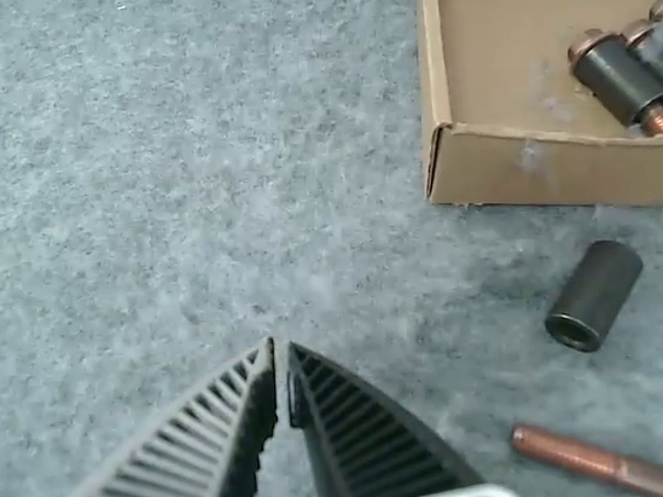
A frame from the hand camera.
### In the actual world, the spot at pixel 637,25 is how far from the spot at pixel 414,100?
8.8 centimetres

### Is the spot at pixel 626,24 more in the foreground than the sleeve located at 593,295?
No

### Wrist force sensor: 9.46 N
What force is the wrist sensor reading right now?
The wrist force sensor is reading 9.46 N.

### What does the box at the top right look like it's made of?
Brown cardboard

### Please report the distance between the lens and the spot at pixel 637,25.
21.1 centimetres

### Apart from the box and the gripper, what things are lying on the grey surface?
A dark hollow cylinder and a copper-coloured rod

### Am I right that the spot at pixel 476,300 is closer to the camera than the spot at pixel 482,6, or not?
Yes

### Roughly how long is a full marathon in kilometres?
About 42 kilometres

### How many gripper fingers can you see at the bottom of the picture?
Two

